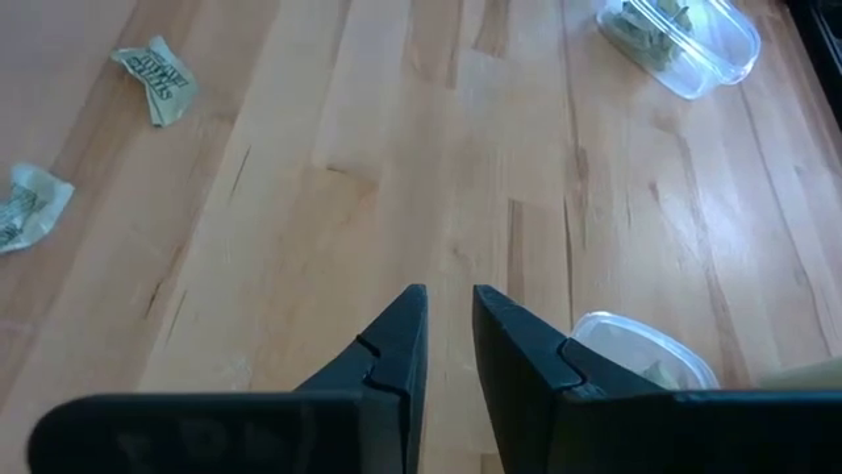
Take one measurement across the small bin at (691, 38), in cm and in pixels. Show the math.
Real span ≈ 11.6 cm
Opposite edges: (621, 50), (759, 50)
Span in the image = 759 - 621 = 138 px
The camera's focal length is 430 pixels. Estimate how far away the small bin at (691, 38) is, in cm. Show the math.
Distance = focal length × real span / span in the image = 430 × 11.6 / 138 = 36.1 cm
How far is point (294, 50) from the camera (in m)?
0.283
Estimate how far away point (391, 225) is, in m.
0.254
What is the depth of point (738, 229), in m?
0.348
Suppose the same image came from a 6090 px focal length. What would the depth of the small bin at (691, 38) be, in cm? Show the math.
Distance = focal length × real span / span in the image = 6090 × 11.6 / 138 = 511.9 cm
